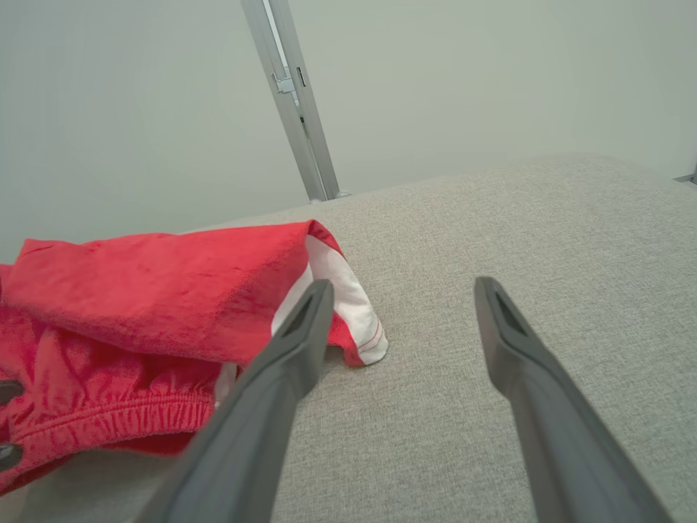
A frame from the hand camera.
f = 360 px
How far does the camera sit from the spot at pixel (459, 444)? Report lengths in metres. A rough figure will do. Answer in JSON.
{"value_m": 0.17}
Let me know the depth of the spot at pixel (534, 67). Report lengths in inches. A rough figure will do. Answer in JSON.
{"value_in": 26}
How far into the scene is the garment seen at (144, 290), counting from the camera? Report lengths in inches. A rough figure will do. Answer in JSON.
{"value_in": 7}
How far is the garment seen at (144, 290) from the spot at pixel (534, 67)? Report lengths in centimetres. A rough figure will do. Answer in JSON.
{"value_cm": 78}
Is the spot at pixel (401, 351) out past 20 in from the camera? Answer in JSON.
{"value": false}
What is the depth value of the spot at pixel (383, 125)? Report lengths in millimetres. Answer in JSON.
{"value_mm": 711}
